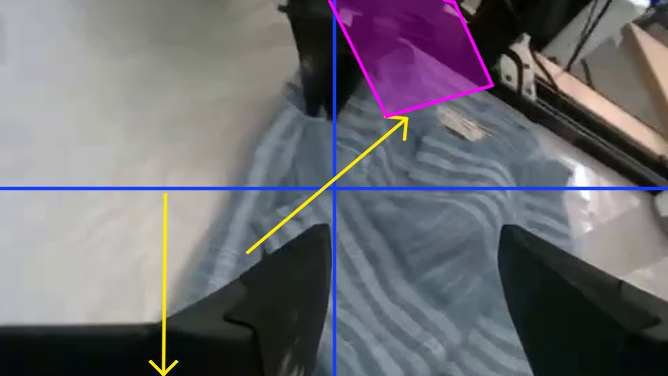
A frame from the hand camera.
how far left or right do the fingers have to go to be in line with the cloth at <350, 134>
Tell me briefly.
Best guess: 2.9 cm left.
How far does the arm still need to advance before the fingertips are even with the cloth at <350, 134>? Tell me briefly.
20.0 cm along the approach axis.
